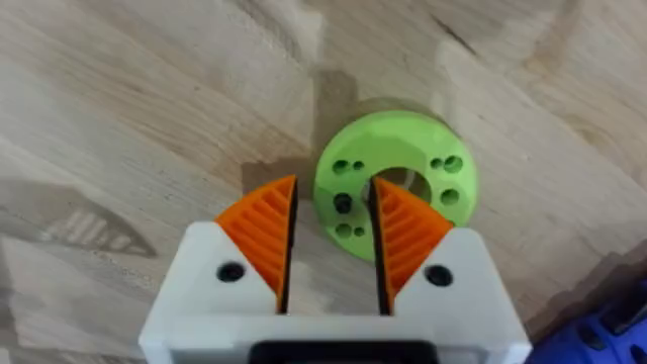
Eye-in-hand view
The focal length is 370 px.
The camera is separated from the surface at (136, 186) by 8.6 in.
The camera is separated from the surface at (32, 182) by 8.6 in.
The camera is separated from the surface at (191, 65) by 7.6 in.
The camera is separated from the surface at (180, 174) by 8.5 in.
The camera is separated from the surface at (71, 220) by 9.0 in.
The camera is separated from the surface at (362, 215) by 8.0 in.
